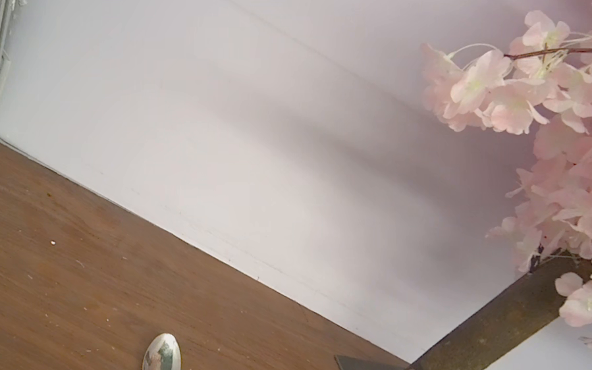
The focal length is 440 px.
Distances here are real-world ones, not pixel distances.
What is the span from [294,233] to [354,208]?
0.304ft

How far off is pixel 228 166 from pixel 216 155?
0.079 feet

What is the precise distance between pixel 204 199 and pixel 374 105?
0.263 metres

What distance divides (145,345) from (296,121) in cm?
34.4

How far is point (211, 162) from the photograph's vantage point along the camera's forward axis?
0.644m

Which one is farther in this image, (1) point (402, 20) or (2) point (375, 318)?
(2) point (375, 318)

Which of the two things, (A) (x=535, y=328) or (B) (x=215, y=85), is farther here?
(B) (x=215, y=85)

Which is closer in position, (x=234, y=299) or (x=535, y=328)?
(x=535, y=328)

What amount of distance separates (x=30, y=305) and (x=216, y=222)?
0.315 m

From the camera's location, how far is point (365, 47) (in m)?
0.608

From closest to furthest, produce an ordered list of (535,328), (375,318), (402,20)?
(535,328) < (402,20) < (375,318)

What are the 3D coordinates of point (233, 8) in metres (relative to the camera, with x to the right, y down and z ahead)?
(-0.082, -0.203, 0.574)

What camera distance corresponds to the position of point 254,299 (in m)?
0.673

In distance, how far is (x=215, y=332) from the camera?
22.21 inches

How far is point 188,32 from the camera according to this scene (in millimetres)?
578

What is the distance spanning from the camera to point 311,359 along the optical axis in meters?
0.649

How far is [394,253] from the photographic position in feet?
2.372

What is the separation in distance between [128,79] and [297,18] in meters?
0.232

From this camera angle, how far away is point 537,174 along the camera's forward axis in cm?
55.1

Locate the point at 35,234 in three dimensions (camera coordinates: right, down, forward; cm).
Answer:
(-32.4, 5.6, 49.5)

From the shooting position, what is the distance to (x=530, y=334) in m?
0.559

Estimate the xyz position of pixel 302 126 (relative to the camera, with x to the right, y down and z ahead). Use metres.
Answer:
(0.003, -0.072, 0.639)

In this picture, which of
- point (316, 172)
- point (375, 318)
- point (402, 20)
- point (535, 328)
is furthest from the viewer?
point (375, 318)
